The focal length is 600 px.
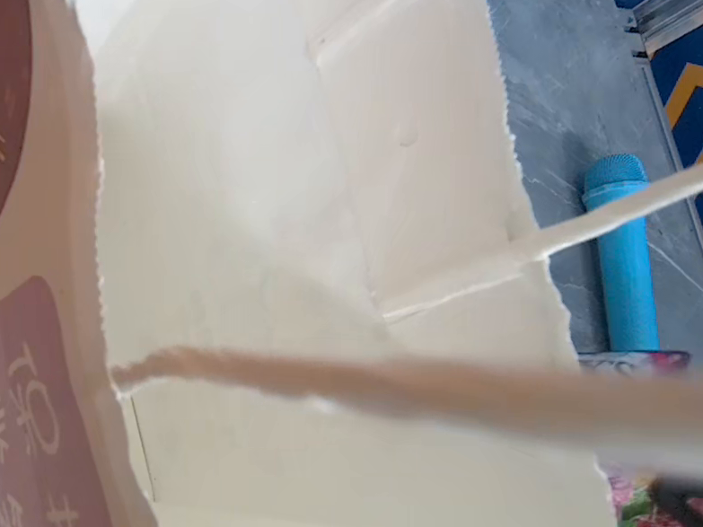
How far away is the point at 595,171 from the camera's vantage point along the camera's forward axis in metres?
0.672

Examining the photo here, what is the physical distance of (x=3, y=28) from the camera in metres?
0.090

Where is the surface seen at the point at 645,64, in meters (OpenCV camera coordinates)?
(0.313, -0.209, 0.872)

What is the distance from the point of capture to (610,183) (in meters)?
0.659

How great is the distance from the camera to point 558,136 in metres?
0.693

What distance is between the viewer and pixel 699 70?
0.890 m

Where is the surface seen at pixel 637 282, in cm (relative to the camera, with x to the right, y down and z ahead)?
(23.3, 2.0, 64.5)

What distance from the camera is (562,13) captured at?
29.71 inches

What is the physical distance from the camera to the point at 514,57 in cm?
68.6

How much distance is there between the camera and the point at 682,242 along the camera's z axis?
2.526 ft

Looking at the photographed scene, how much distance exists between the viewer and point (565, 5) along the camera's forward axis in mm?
760
